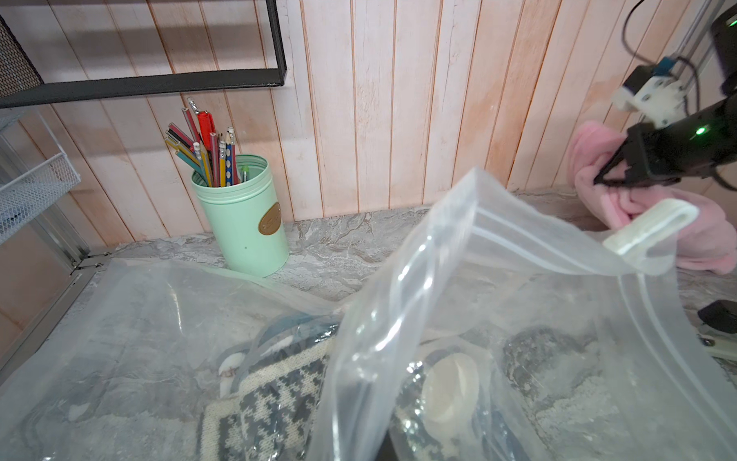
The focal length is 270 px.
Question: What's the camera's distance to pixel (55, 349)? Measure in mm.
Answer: About 336 millimeters

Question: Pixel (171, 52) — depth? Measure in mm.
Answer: About 387 millimeters

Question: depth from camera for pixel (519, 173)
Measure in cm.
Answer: About 61.1 centimeters

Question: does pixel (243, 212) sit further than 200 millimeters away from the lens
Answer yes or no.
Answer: Yes

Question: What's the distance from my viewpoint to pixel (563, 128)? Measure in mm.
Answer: About 575 millimeters

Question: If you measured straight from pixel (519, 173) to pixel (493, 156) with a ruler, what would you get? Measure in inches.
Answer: About 3.2 inches

